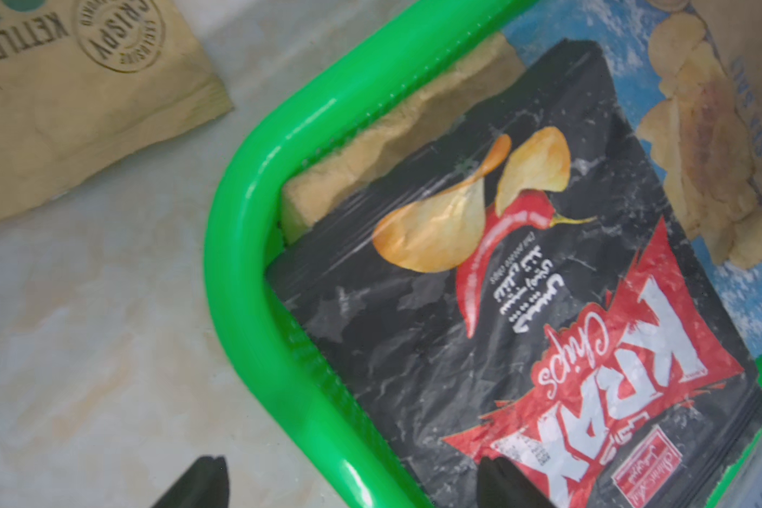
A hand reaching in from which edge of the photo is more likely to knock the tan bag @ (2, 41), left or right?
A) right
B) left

B)

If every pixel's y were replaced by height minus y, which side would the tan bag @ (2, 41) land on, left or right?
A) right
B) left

B)

